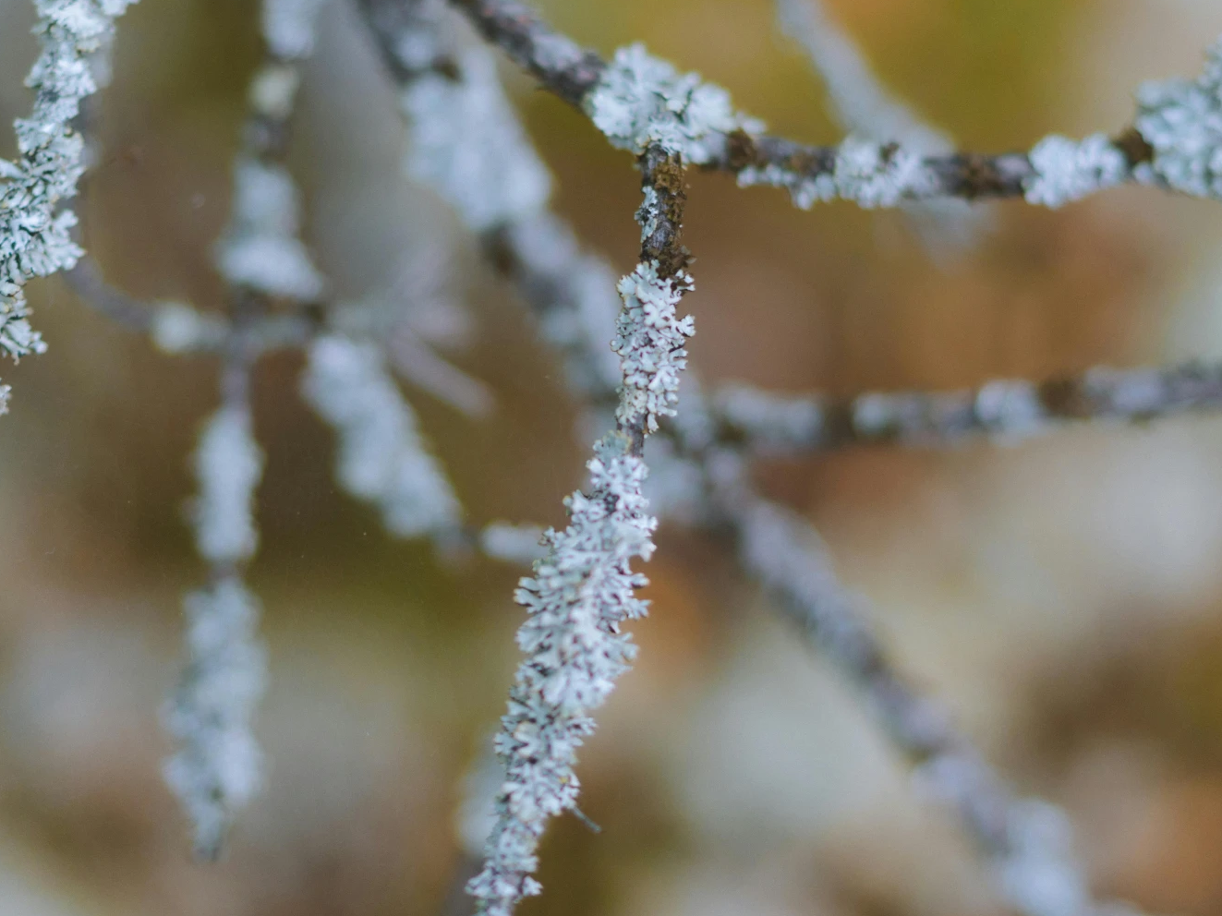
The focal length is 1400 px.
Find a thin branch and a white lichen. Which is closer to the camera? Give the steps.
Thin branch: at (750, 143), depth ≈ 15.0 cm
White lichen: at (218, 711), depth ≈ 19.2 cm
Compare the depths: 15.0 < 19.2
Closer to the camera: thin branch
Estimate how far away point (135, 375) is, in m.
0.283
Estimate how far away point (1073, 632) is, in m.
0.287
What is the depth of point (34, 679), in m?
0.281
